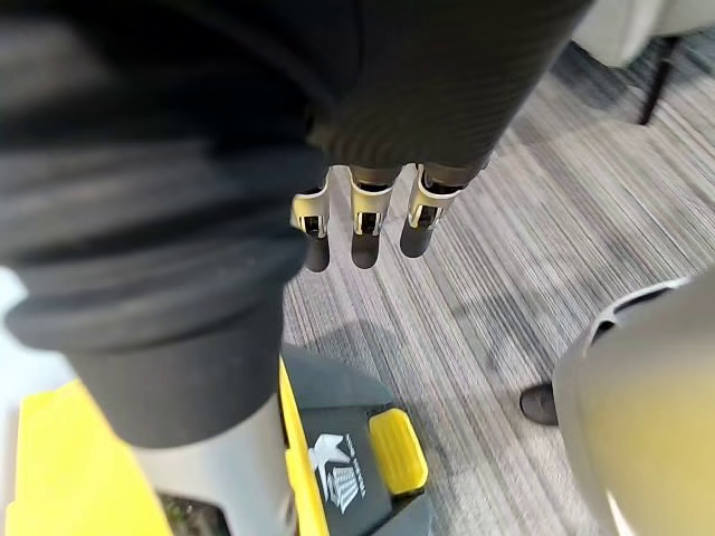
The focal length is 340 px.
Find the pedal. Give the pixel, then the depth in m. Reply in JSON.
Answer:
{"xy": [398, 446], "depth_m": 0.527}

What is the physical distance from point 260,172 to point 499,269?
0.612m

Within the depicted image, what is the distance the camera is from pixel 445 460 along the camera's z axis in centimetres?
54.2

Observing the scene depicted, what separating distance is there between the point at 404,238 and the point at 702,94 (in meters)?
0.721

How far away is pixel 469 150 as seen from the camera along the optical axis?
0.259 feet

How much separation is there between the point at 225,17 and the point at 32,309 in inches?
1.73

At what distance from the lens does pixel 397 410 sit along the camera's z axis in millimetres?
561

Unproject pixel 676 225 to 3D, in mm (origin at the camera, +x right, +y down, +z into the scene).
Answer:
(501, -88, 506)

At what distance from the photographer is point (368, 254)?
179mm

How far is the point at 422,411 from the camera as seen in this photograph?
0.577 meters

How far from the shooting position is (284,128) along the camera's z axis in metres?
0.048

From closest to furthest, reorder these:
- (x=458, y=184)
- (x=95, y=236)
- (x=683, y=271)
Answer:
1. (x=95, y=236)
2. (x=458, y=184)
3. (x=683, y=271)

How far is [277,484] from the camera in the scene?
0.070 meters

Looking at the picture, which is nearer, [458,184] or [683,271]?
[458,184]

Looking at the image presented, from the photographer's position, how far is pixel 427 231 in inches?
6.45

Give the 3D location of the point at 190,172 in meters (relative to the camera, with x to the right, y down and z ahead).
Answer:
(-0.019, -0.014, 0.042)

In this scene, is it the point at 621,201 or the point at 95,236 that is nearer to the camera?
the point at 95,236

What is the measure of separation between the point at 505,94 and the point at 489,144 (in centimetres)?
2.1
